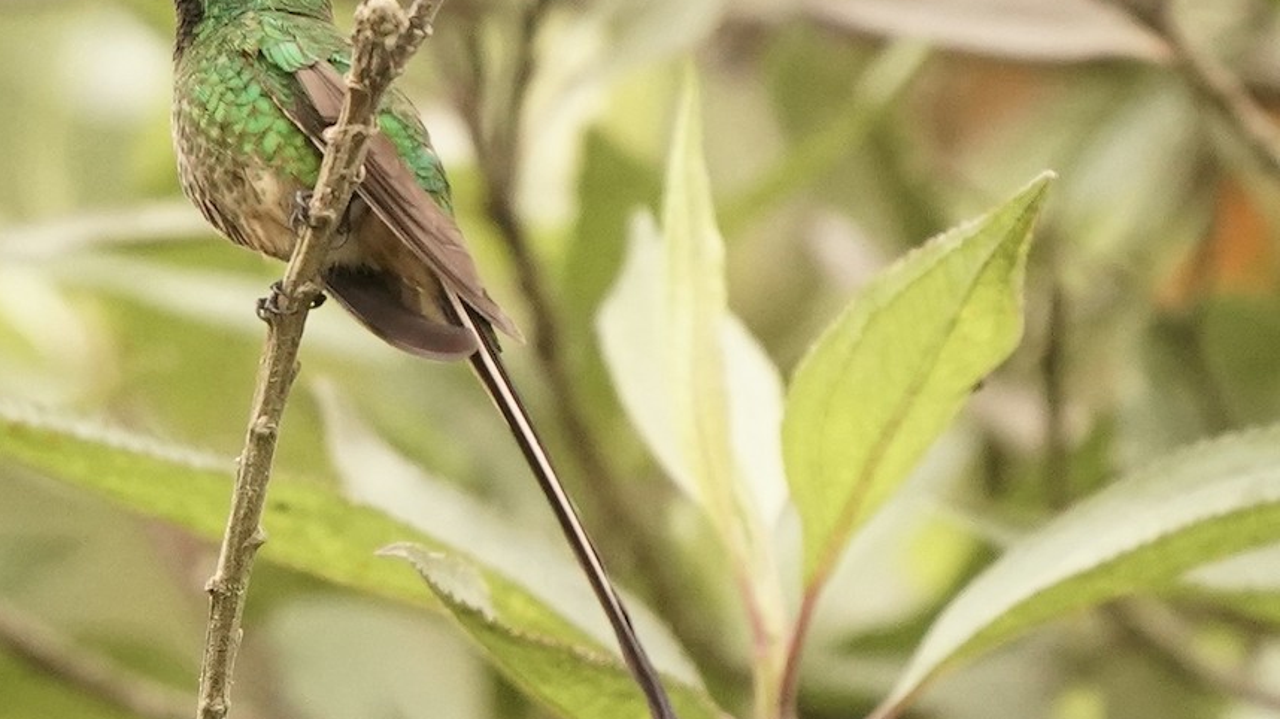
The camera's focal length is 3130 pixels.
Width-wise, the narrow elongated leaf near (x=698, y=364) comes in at 0.9 inches.
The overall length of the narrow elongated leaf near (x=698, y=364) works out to 3.4 inches.
